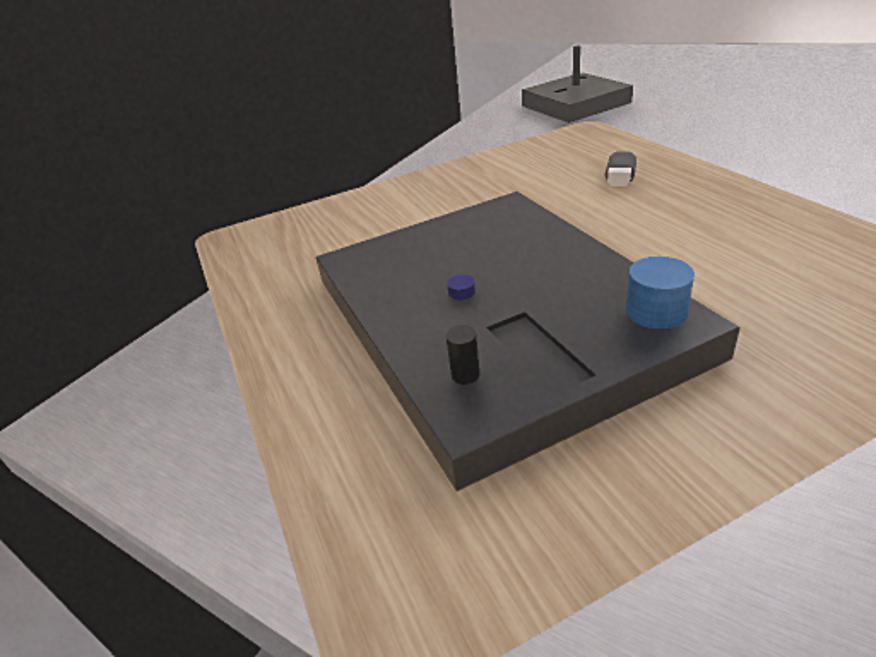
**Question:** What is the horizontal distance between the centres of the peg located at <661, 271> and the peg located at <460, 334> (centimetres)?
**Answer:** 11.0

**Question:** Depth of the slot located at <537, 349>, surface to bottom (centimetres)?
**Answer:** 0.4

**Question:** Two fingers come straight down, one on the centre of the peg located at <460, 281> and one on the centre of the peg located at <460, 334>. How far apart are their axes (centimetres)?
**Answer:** 7.4

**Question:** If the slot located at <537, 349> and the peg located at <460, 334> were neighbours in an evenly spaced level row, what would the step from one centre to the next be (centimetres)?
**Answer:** 4.0

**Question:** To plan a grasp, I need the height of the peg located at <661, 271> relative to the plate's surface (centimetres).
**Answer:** 2.5

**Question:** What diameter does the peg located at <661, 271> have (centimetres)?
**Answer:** 3.1

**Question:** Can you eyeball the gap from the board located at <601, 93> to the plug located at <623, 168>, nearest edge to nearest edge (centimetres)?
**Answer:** 12.8

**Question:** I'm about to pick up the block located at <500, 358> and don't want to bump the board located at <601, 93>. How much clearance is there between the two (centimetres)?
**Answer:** 21.6

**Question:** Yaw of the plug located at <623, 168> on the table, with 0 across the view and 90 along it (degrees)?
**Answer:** 72

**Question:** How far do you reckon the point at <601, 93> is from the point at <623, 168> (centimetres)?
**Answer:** 19.4

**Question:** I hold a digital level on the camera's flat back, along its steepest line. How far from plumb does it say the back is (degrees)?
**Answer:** 37

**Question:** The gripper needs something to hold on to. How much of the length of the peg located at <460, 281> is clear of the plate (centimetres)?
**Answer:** 0.7

